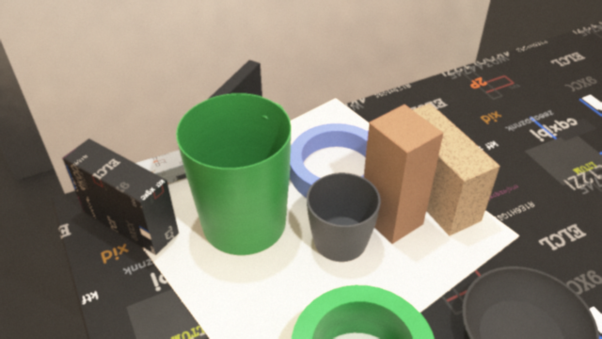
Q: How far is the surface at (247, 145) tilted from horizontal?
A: Approximately 86 degrees
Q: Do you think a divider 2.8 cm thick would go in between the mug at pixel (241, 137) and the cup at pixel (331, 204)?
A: No
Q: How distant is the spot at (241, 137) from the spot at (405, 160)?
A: Approximately 16.5 cm
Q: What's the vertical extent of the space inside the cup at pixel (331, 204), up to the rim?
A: Approximately 5.3 cm
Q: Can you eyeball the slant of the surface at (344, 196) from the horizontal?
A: Approximately 83 degrees
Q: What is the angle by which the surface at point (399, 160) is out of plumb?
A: Approximately 0 degrees
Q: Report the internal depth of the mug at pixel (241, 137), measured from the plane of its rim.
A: Approximately 11.3 cm
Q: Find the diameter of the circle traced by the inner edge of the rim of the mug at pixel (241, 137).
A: Approximately 9.4 cm
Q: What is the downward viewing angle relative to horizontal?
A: Approximately 45 degrees
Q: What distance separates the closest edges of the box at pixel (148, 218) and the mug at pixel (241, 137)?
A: Approximately 1.7 cm
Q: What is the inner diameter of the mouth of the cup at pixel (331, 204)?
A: Approximately 6.2 cm
